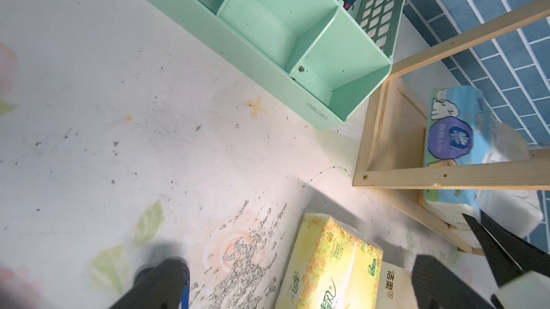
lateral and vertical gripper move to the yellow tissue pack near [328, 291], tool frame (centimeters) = 2.8 to the right / 13.8 down
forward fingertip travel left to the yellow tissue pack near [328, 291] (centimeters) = 6.9
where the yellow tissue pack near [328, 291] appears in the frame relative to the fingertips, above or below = below
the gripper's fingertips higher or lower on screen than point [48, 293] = higher
